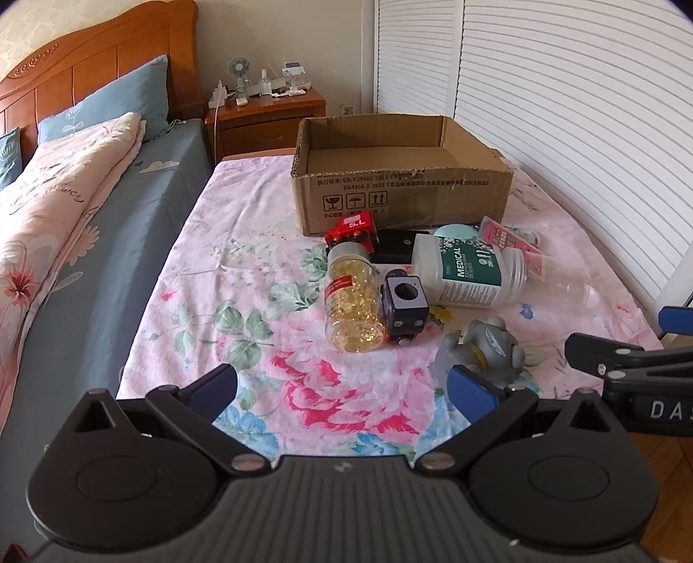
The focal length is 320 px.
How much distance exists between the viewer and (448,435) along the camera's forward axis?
0.201 metres

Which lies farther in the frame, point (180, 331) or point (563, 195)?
point (563, 195)

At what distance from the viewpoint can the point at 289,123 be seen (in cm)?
112.5

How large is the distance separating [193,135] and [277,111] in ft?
1.080

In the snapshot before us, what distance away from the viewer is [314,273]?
322 millimetres

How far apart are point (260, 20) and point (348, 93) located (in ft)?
1.966

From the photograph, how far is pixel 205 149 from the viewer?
1.088 metres

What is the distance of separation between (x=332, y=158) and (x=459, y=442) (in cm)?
48.9

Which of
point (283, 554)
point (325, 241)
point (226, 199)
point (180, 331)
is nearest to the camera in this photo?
point (283, 554)

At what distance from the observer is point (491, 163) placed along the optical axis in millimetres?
364

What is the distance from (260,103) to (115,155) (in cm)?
60.6

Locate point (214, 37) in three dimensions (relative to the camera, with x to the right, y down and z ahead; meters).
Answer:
(-0.587, -1.144, 1.043)

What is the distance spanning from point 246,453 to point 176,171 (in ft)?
2.923

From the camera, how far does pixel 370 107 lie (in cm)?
148.9

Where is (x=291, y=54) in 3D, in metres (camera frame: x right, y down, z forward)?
(-0.250, -1.115, 1.220)

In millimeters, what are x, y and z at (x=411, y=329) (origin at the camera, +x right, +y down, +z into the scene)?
(50, 29, 238)

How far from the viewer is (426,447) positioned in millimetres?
196

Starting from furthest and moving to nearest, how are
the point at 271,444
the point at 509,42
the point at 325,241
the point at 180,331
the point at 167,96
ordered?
the point at 167,96 > the point at 509,42 > the point at 325,241 > the point at 180,331 > the point at 271,444

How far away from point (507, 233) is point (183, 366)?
0.355m

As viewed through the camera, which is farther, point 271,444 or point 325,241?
point 325,241

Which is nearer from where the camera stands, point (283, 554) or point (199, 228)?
point (283, 554)

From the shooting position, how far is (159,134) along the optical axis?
0.968 meters

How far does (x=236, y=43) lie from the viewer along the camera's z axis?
1.101 m
